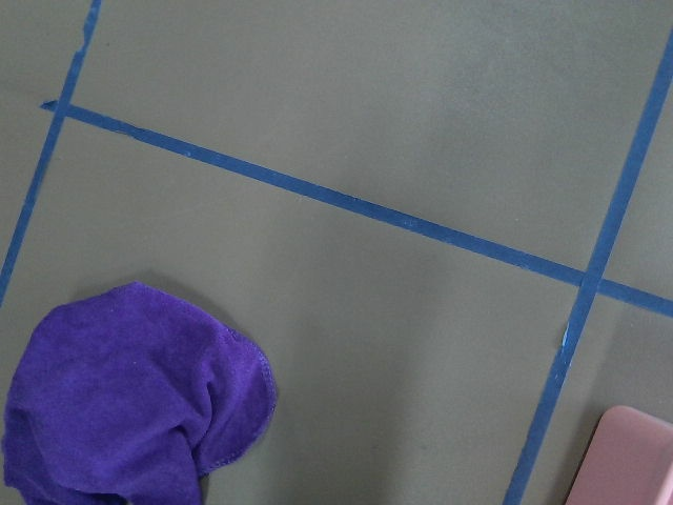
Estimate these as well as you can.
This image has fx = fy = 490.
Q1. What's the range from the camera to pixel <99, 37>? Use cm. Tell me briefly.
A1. 36.8 cm, roughly.

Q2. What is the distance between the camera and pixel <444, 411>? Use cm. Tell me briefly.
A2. It's 32.0 cm away.

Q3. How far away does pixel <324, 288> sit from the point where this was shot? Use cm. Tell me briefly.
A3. Estimated at 33.6 cm.

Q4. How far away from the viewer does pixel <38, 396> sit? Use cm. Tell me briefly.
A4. It's about 30.8 cm away.

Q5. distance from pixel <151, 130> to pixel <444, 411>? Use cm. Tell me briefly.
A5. roughly 28.7 cm

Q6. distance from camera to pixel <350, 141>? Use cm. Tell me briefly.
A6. About 33.5 cm from the camera.

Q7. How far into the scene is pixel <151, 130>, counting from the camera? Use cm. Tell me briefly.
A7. 35.9 cm, roughly.

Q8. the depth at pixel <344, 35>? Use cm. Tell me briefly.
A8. Depth: 33.8 cm.

